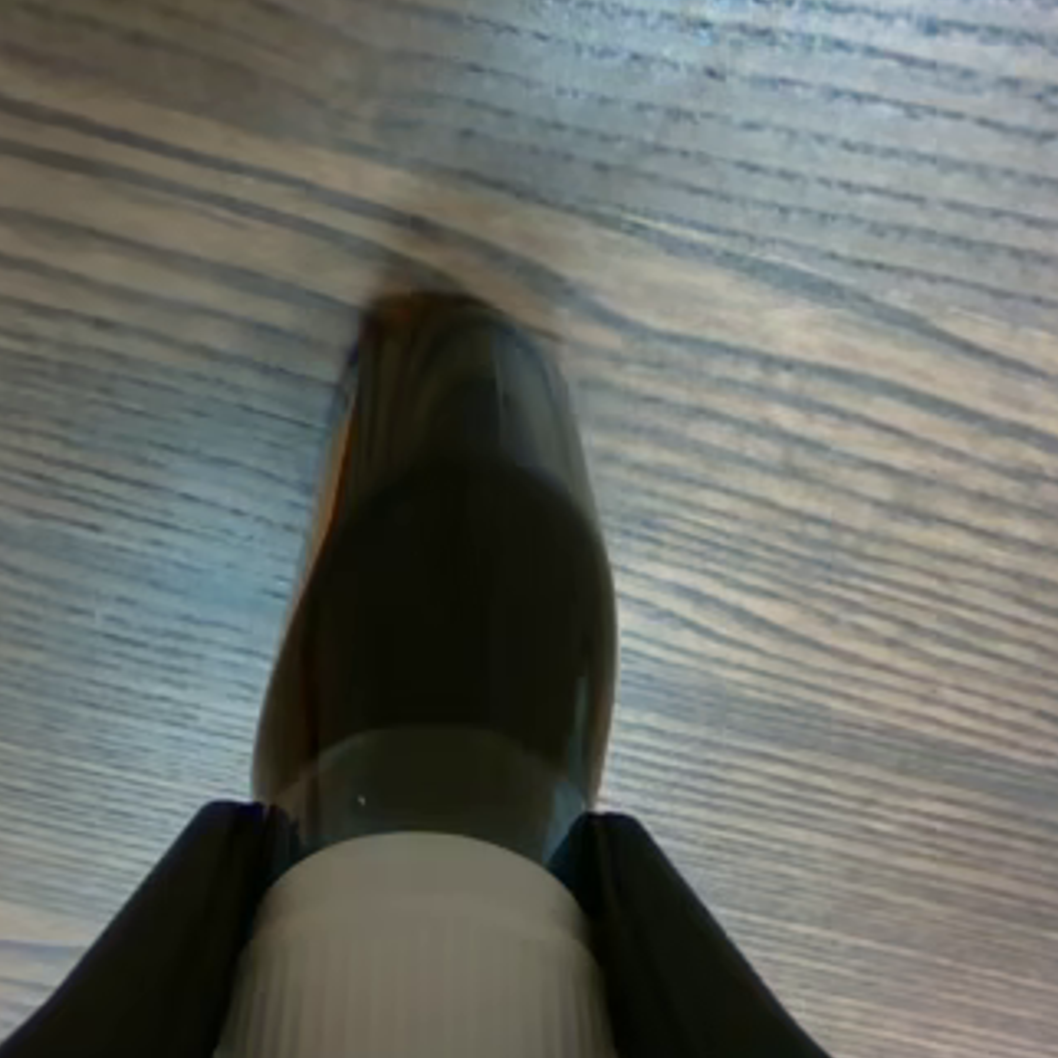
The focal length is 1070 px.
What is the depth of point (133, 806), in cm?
20.0
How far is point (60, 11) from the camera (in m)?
0.136
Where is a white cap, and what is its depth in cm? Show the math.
Position in the image: (415, 970)
Edge pixels: (244, 952), (589, 952)
Apparent size = 589 - 244 = 345 px
Real size ~ 2.3 cm
Depth = focal length * real size / apparent size = 1070 * 2.3 / 345 = 7.1 cm
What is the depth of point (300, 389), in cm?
16.0
